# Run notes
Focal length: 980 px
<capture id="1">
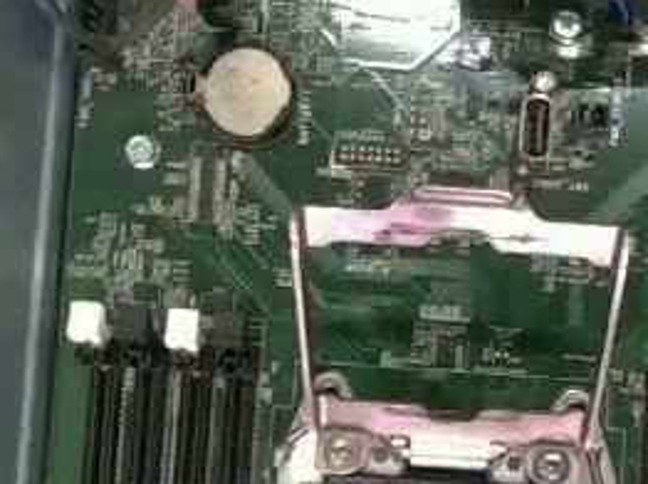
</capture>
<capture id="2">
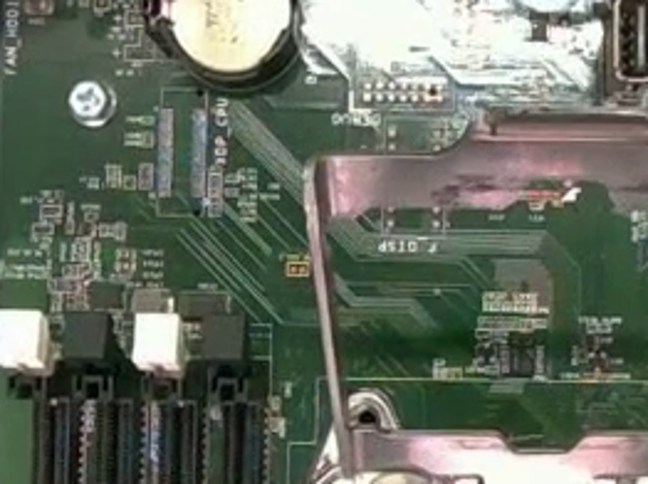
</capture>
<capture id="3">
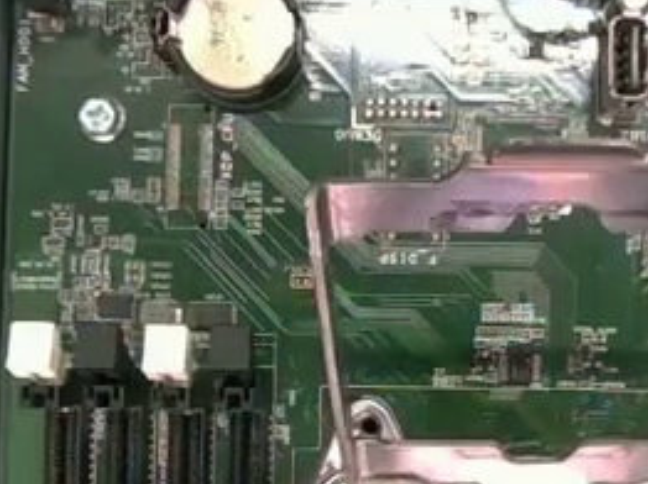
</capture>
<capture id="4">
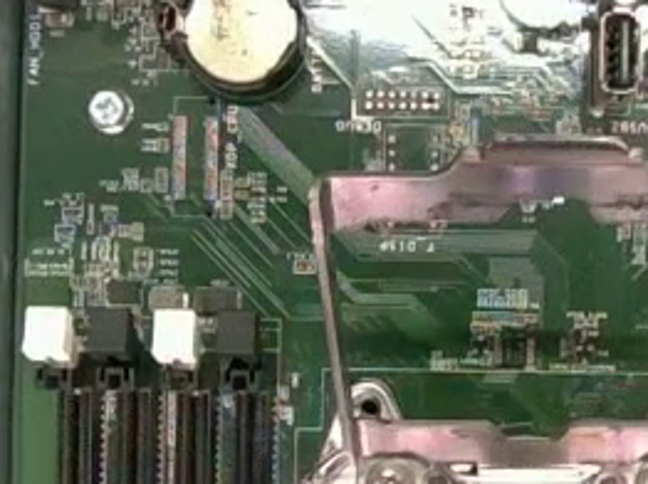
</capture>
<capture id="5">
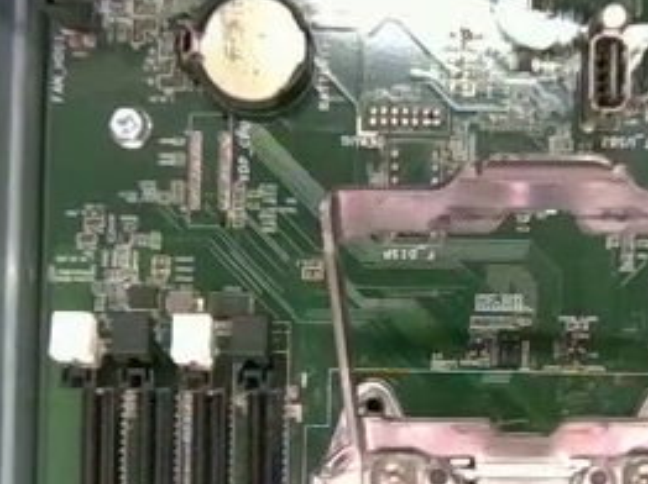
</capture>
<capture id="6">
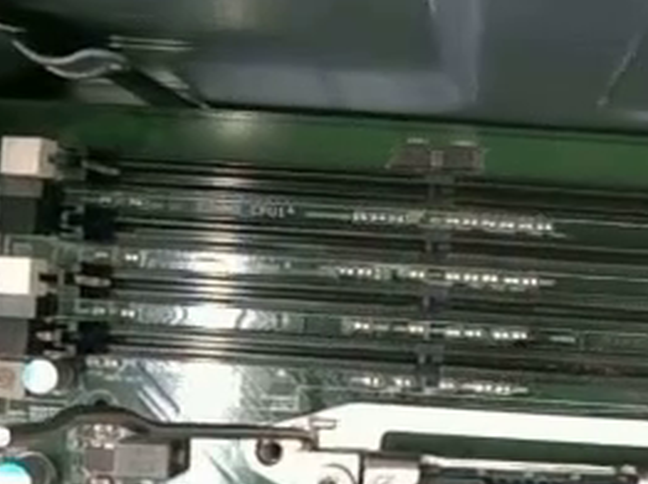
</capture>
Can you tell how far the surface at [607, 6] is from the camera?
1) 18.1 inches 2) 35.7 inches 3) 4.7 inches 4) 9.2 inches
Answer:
3)
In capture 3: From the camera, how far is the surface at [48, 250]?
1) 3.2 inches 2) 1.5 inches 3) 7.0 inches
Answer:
3)
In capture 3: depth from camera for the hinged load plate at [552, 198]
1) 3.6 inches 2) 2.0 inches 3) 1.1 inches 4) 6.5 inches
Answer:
4)
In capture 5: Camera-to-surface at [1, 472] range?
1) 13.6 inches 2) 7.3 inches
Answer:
2)
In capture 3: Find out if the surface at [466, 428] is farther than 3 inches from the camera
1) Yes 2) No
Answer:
1)
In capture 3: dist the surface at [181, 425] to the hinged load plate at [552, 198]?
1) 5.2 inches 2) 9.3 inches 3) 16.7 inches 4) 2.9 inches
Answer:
4)
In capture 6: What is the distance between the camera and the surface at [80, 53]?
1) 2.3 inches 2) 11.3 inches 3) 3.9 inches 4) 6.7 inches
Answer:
4)
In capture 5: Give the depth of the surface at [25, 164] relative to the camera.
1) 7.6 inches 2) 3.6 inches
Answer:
1)
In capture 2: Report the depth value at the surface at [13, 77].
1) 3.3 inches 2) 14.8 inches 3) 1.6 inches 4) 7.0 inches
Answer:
4)
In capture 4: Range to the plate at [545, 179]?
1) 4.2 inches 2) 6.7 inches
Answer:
2)
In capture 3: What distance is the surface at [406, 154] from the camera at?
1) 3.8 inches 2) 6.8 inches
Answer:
2)
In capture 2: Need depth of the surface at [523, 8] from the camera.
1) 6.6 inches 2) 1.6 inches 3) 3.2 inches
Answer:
1)
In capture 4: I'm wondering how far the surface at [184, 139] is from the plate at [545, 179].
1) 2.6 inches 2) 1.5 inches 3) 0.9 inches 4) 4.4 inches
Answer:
1)
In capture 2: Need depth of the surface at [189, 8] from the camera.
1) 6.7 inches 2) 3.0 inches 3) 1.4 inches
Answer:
1)
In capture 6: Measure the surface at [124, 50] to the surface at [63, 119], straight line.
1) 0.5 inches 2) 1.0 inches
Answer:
2)
